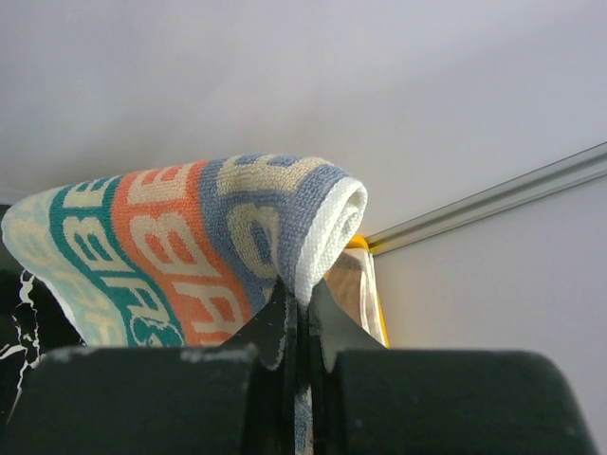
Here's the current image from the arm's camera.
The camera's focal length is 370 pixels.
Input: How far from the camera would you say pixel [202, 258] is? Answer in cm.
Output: 15.8
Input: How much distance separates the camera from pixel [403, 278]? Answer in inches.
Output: 22.5
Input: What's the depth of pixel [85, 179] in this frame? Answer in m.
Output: 0.315
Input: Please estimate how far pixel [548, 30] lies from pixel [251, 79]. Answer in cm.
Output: 18.4
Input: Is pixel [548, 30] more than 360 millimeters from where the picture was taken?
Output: nope
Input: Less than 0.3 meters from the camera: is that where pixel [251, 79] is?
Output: yep
